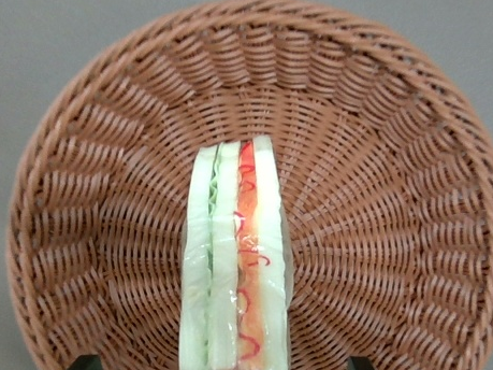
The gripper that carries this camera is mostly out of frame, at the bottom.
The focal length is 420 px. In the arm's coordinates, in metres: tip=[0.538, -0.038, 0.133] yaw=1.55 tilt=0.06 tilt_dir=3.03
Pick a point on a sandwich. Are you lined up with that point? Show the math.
Sandwich: at (235, 289)
Where the gripper would land: (229, 350)
Offset right in the image ≈ 0.003 m
Offset up in the image ≈ 0.023 m
Image right, in the arm's axes = (cos(yaw), sin(yaw)) = (cos(1.55), sin(1.55)) = (0.021, 1.000)
Image up, in the arm's axes = (-sin(yaw), cos(yaw)) = (-1.000, 0.021)
Move = offset right × image right + offset up × image up = 0.003 × (0.021, 1.000) + 0.023 × (-1.000, 0.021) = (-0.023, 0.003) m
New position = tip + move = (0.538, -0.038) + (-0.023, 0.003) = (0.515, -0.035) m
Length of the move = √((-0.023)² + 0.003²) = 0.023 m
Lined up (within 0.02 m)? 0.023 ≥ 0.02, so no
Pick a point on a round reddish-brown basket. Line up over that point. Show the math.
Round reddish-brown basket: at (395, 236)
Where the gripper would land: (229, 350)
Offset right in the image ≈ 0.105 m
Offset up in the image ≈ 0.034 m
Image right, in the arm's axes = (cos(yaw), sin(yaw)) = (cos(1.55), sin(1.55)) = (0.021, 1.000)
Image up, in the arm's axes = (-sin(yaw), cos(yaw)) = (-1.000, 0.021)
Move = offset right × image right + offset up × image up = 0.105 × (0.021, 1.000) + 0.034 × (-1.000, 0.021) = (-0.032, 0.106) m
New position = tip + move = (0.538, -0.038) + (-0.032, 0.106) = (0.506, 0.068) m
Length of the move = √((-0.032)² + 0.106²) = 0.111 m
Lined up before moving (within 0.02 m)? 0.111 ≥ 0.02, so no
